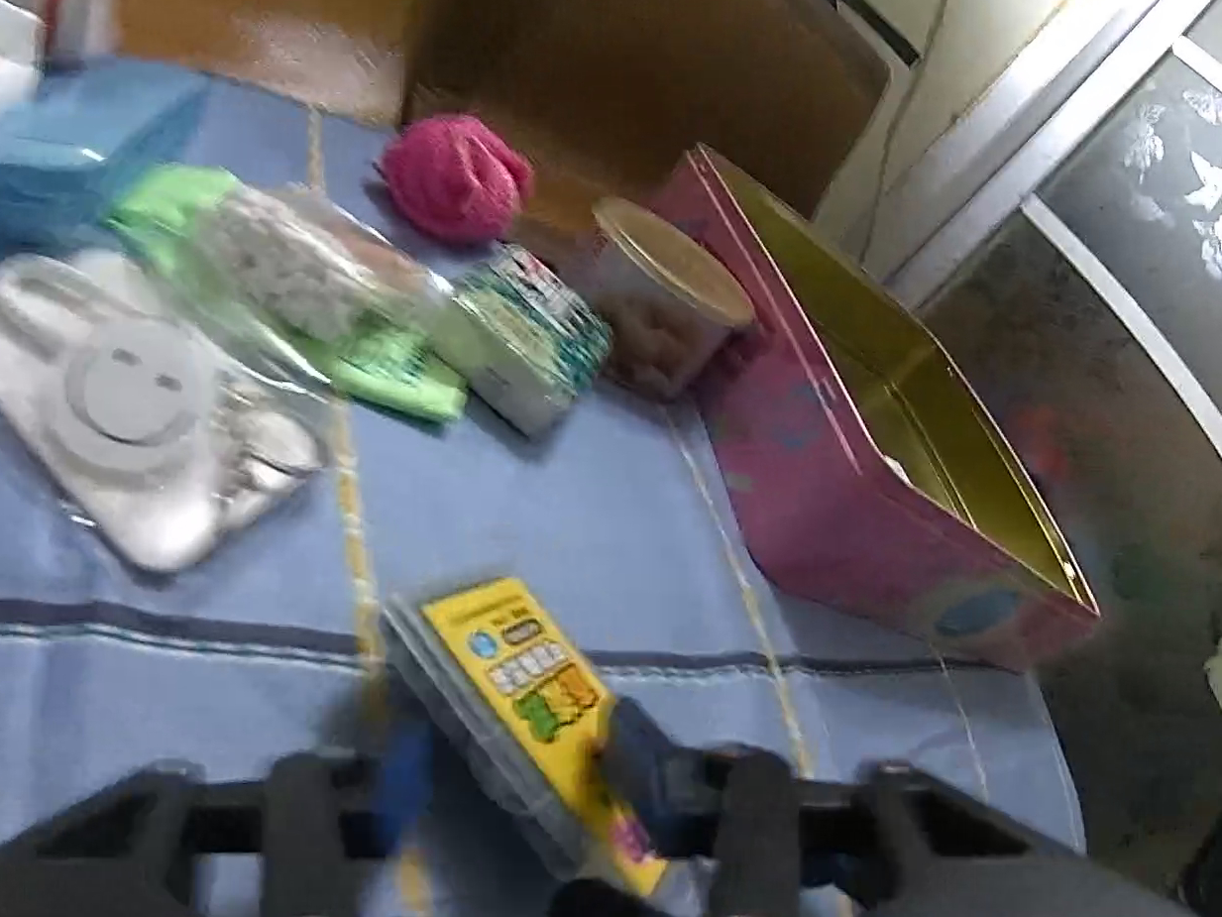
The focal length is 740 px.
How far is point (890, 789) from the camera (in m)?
0.082
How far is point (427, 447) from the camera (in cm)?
22.5
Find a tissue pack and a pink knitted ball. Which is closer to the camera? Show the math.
Tissue pack: at (522, 340), depth ≈ 24.1 cm
Pink knitted ball: at (458, 176), depth ≈ 28.6 cm
Depths: 24.1 < 28.6
Answer: tissue pack
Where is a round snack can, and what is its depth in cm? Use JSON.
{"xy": [670, 300], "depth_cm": 29.0}
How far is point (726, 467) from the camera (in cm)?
31.6
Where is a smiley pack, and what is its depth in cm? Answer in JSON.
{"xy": [131, 410], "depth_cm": 15.6}
